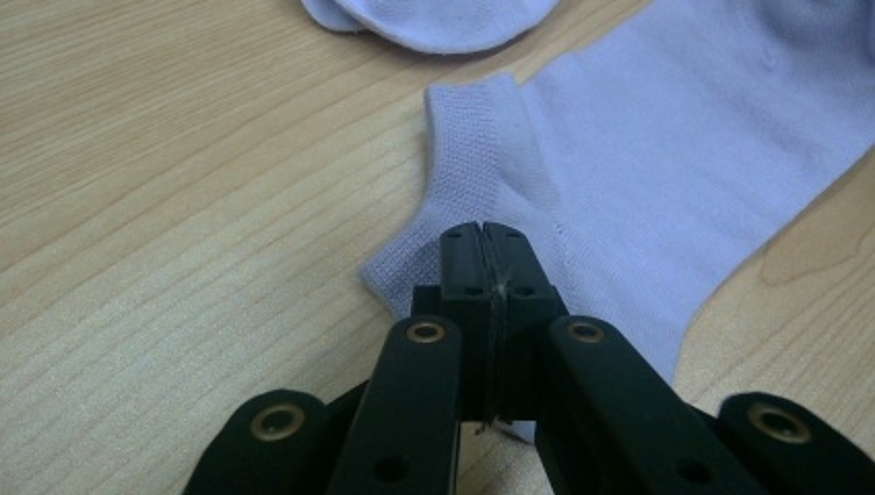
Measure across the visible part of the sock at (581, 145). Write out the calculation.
True size ≈ 11.7 cm
Opposite edges: (428, 108), (809, 201)
Size in pixels = √((809 − 428)² + (201 − 108)²) = 392 px
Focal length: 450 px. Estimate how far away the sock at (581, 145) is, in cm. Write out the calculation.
Distance = focal length × true size ÷ size in pixels = 450 × 11.7 ÷ 392 = 13.4 cm
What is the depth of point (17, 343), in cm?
9.9
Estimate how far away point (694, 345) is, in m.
0.112
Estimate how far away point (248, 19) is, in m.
0.146
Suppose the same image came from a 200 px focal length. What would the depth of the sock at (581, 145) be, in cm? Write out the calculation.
Distance = focal length × true size ÷ size in pixels = 200 × 11.7 ÷ 392 = 6.0 cm
